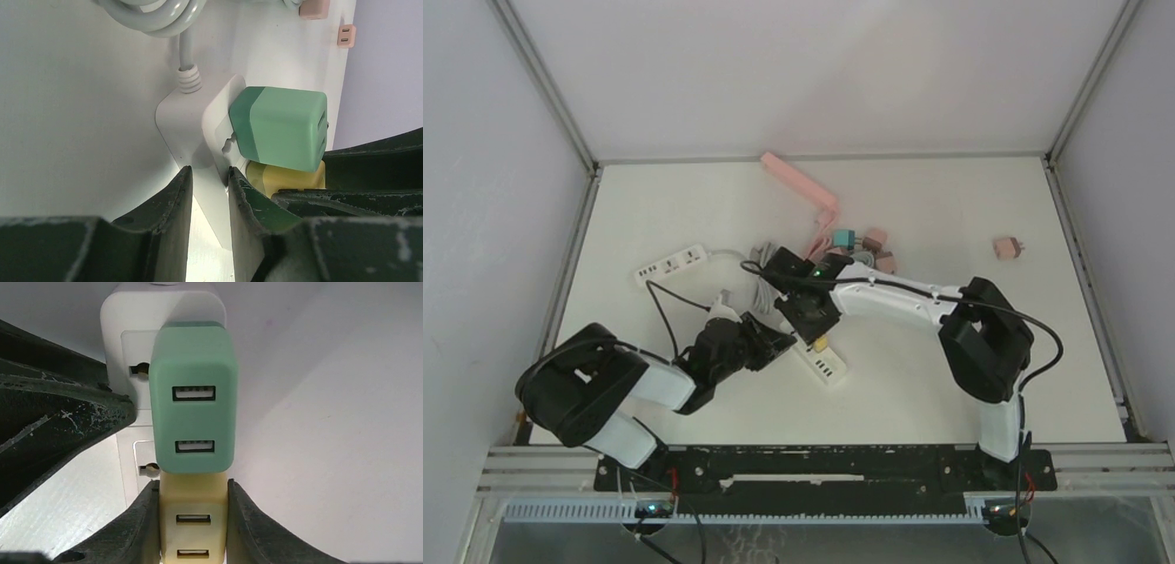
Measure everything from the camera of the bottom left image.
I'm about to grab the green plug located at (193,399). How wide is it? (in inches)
Just about 1.0 inches.

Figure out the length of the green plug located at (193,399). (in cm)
It's 5.1 centimetres long.

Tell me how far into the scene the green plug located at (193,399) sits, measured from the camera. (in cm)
I'd say 10.0 centimetres.

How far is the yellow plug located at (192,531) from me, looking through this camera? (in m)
It's 0.127 metres away.

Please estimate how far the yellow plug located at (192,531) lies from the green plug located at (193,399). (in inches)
That's roughly 2.1 inches.

